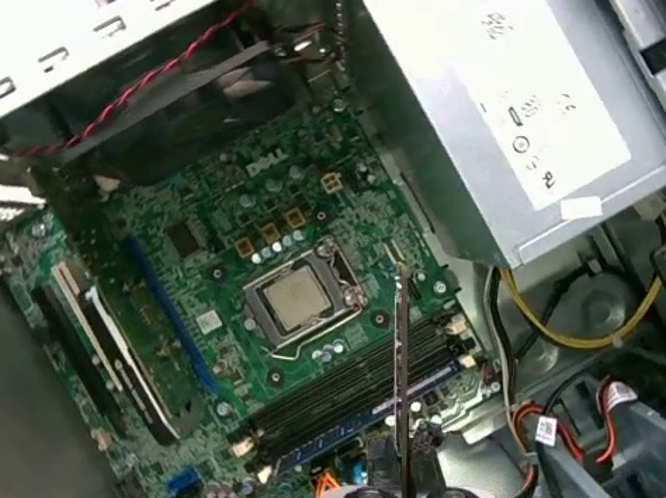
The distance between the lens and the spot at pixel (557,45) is 20.6 cm.
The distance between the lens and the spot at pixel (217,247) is 35.2 cm.
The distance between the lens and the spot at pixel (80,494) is 32.6 cm.
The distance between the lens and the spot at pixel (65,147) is 21.5 cm.
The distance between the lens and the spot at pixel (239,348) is 35.5 cm.
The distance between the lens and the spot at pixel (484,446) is 36.5 cm.
